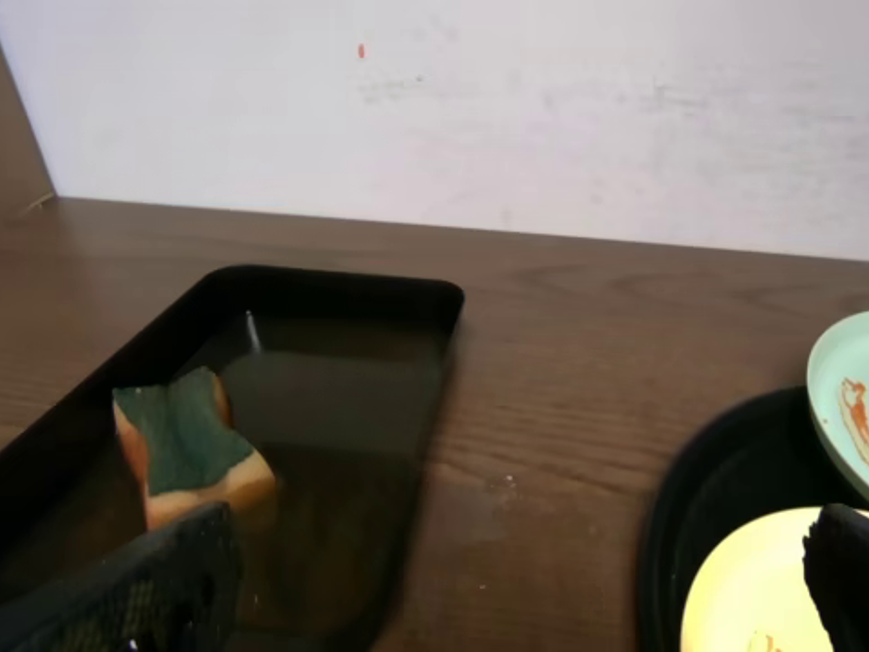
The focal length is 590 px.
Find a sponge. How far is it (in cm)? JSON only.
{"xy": [196, 464], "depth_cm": 29.3}
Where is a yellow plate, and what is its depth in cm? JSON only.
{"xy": [750, 613], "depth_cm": 25.7}
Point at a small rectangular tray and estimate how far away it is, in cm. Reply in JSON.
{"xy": [324, 343], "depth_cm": 42.4}
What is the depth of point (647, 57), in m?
0.51
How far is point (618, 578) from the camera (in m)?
0.28
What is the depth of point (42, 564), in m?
0.26
